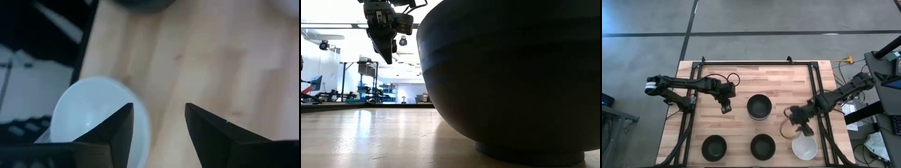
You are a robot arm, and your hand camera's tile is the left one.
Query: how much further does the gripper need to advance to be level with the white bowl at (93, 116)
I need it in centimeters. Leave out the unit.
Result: 14.3
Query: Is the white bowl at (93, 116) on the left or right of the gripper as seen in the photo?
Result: left
